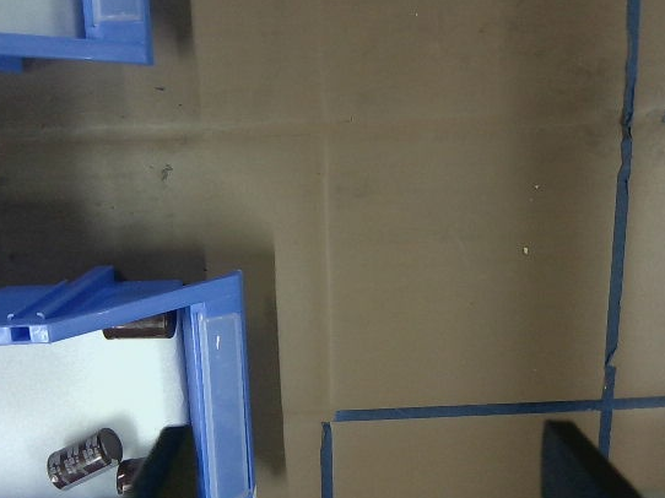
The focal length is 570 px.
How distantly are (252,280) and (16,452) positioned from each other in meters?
0.23

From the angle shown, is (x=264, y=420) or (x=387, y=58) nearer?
(x=387, y=58)

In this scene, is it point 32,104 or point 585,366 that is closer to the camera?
point 32,104

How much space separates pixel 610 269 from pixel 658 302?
2.02 inches

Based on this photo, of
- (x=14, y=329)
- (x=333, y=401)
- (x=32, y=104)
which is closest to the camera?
(x=14, y=329)

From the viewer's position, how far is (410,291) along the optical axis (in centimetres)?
45.8

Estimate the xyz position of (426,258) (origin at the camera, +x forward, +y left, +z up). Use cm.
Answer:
(45.3, -7.5, -0.7)

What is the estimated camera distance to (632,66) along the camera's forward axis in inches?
16.78

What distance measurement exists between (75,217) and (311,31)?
0.23 meters

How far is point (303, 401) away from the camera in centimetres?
47.5

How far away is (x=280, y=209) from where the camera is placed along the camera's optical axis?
439 mm

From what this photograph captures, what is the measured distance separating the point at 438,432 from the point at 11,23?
450mm

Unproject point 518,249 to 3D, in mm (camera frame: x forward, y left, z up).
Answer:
(454, -148, 0)

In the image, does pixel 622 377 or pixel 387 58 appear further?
pixel 622 377

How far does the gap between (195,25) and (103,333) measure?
232 mm

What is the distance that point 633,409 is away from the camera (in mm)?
489

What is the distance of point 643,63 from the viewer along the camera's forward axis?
426 mm

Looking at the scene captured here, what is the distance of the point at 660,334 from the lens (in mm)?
475

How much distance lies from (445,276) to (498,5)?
0.683 ft

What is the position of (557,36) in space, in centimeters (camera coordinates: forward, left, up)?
(41.9, -16.8, 15.9)

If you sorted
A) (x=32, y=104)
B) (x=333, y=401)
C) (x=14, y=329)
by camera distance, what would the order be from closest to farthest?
(x=14, y=329) → (x=32, y=104) → (x=333, y=401)

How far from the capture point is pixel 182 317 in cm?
41.3

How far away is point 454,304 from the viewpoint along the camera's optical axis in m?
0.46
